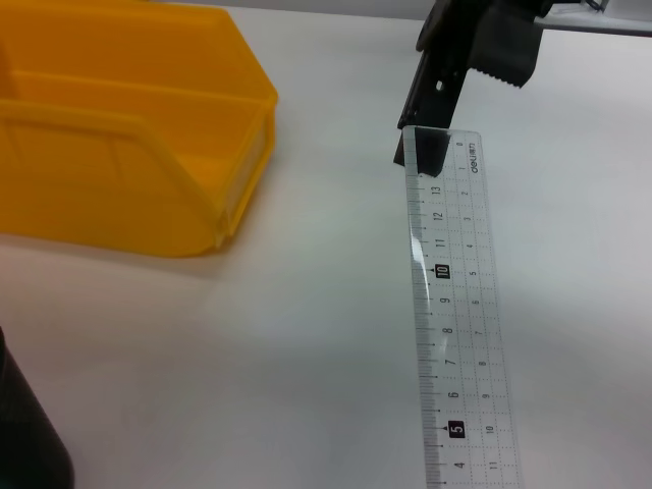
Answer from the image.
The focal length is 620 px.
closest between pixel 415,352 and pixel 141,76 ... Pixel 415,352
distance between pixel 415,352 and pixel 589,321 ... 111mm
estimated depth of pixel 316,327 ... 378mm
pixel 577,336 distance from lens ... 374mm
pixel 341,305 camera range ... 390mm
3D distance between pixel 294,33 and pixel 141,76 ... 248mm
